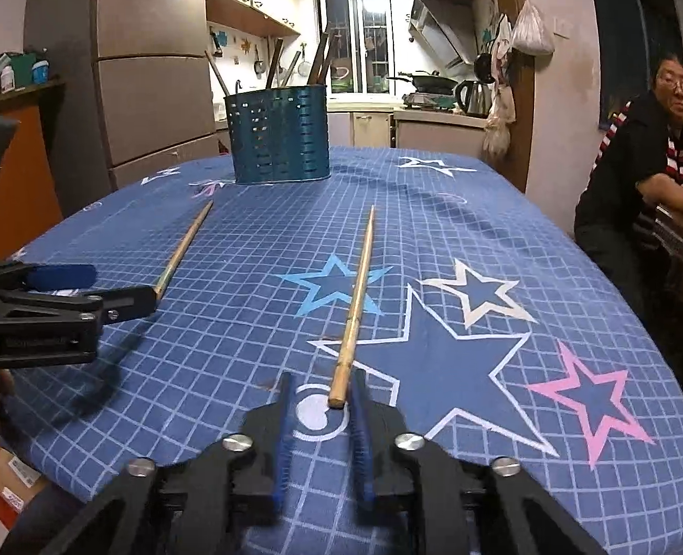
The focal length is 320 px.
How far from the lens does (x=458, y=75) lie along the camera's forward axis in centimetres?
202.4

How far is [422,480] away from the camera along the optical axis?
0.060 meters

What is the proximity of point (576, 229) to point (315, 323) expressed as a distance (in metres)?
1.103

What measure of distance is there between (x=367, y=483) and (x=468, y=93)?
5.911 feet

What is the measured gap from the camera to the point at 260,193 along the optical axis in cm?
40.5

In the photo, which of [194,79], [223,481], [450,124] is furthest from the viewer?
[450,124]

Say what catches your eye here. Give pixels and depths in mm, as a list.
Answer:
- fridge [149, 70]: 751 mm
- blue grid cloth [454, 254]: 237 mm

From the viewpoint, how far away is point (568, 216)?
121.0 centimetres

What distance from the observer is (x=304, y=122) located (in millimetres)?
404

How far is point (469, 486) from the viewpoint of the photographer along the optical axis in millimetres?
61

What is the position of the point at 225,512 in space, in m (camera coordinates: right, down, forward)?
(-0.022, 0.047, 0.049)

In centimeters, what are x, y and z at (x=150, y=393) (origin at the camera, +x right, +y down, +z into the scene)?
(-8.9, 5.4, 12.5)

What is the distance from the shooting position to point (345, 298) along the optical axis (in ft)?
0.620

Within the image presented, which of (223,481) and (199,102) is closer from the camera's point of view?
(223,481)

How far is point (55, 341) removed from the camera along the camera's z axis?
91 millimetres

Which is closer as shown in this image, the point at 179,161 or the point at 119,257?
the point at 119,257

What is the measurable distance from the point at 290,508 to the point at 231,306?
0.418ft

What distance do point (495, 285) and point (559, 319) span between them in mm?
50
